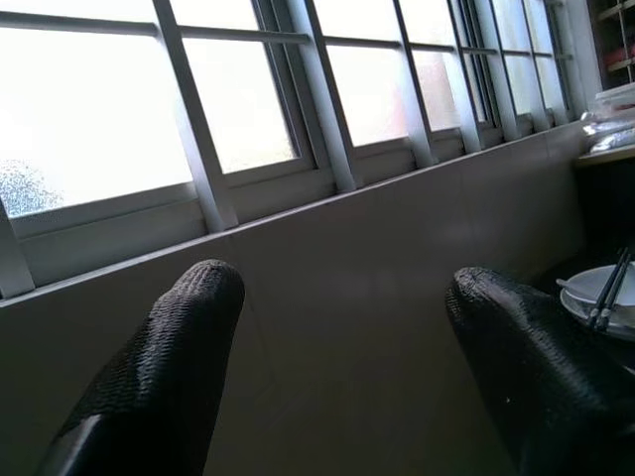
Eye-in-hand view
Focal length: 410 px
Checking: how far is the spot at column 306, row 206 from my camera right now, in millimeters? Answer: roughly 406 mm
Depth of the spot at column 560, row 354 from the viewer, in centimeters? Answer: roughly 6.3 cm
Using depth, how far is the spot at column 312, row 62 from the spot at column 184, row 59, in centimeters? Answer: roughly 18.6 cm
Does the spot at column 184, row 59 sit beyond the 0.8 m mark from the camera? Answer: no
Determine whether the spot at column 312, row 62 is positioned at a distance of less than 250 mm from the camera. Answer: no
